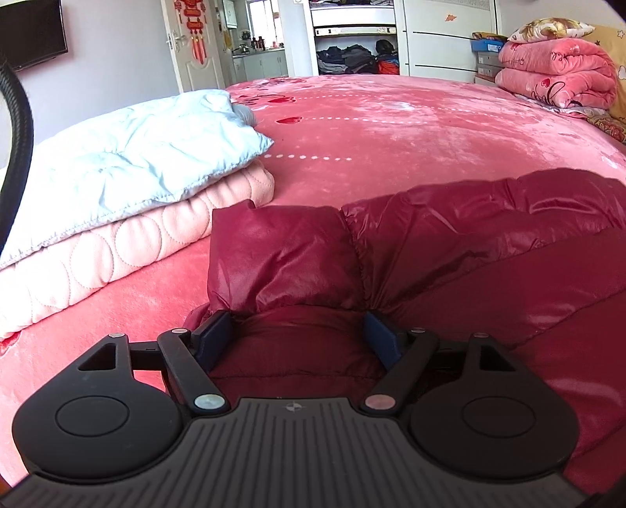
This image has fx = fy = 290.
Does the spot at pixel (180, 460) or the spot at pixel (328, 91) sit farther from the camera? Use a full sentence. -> Depth comparison of the spot at pixel (180, 460) and the spot at pixel (328, 91): the farther is the spot at pixel (328, 91).
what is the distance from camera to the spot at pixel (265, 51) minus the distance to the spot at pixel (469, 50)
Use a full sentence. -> Relative to the camera, the spot at pixel (265, 51) is deeper than the spot at pixel (469, 50) by 2628 mm.
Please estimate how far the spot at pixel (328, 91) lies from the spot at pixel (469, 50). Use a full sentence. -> A straight line from the spot at pixel (328, 91) to the spot at pixel (469, 50) would be 1804 mm long.
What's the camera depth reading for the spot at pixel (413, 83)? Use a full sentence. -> The depth of the spot at pixel (413, 83) is 842 mm.
